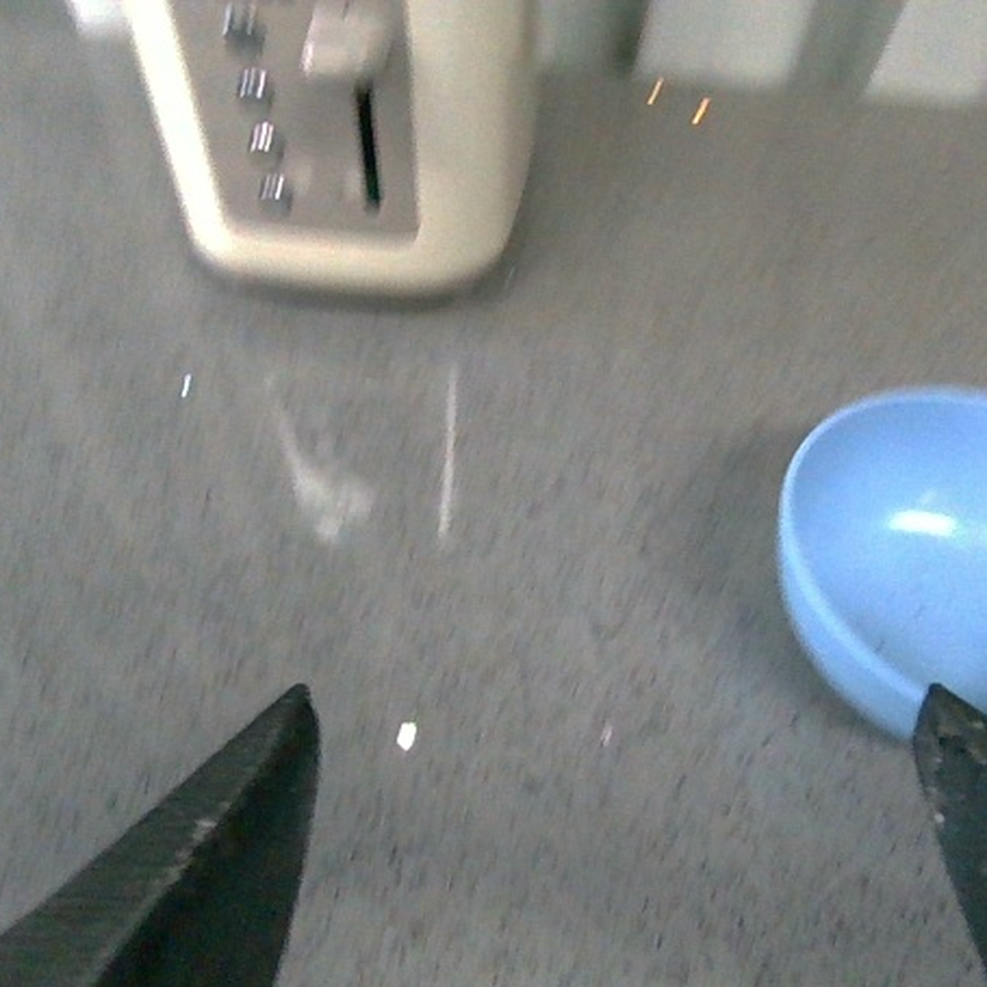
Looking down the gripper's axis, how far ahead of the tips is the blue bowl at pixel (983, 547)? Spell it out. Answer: eight inches
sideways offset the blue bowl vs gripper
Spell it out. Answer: right by six inches
